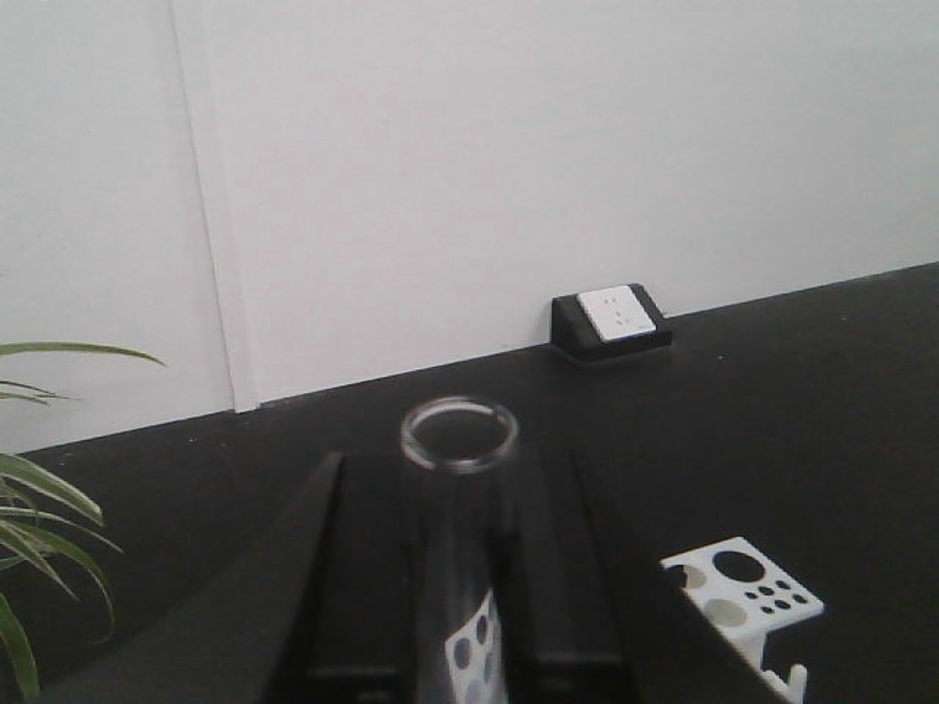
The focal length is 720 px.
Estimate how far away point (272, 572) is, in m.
0.083
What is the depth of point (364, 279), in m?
0.911
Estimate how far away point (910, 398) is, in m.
0.862
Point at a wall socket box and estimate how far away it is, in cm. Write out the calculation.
Location: (614, 321)
Endpoints: (551, 334), (659, 312)
Span in pixels = sqrt((659 - 551)**2 + (334 - 312)**2) = 110 px
Actual span ~ 15.7 cm
Distance = focal length * actual span / span in pixels = 720 * 15.7 / 110 = 102.8 cm
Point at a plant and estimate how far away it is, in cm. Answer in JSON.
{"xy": [31, 541], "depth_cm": 38.3}
